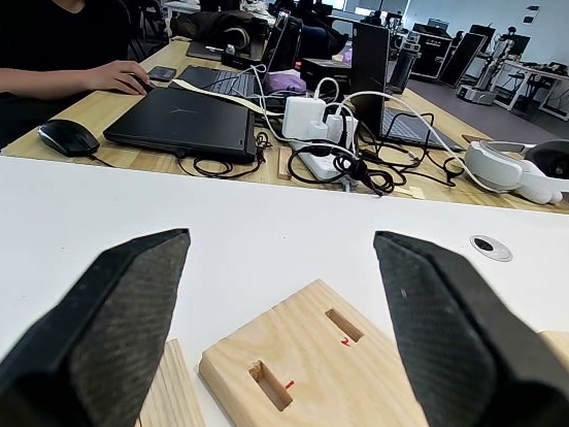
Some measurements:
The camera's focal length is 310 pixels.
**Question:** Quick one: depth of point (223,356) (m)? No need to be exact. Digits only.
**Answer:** 0.23

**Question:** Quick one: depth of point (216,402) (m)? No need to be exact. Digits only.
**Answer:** 0.22

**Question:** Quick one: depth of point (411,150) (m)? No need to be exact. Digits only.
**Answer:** 0.81

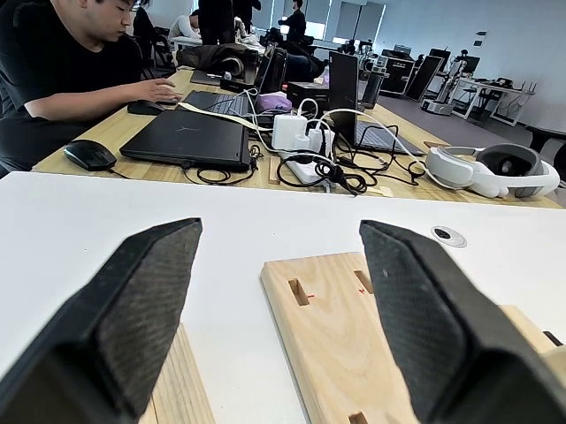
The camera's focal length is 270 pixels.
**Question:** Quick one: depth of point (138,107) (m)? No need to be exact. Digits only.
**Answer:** 0.78

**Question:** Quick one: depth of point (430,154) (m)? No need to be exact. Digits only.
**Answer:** 0.70

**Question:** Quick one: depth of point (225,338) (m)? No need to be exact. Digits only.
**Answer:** 0.26

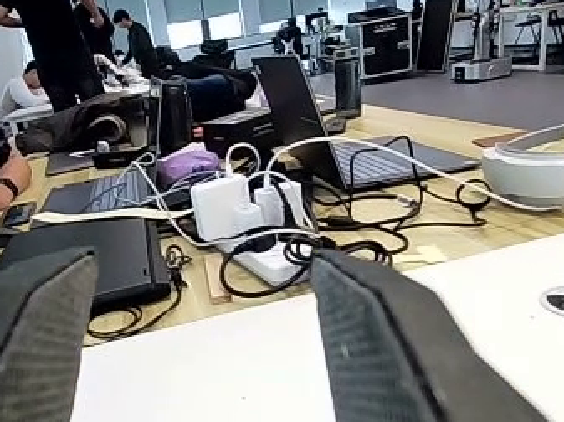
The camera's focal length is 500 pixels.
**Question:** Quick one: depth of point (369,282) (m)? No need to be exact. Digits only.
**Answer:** 0.08

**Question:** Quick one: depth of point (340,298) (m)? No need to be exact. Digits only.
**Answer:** 0.09

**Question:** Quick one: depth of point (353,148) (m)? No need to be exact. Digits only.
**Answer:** 1.18

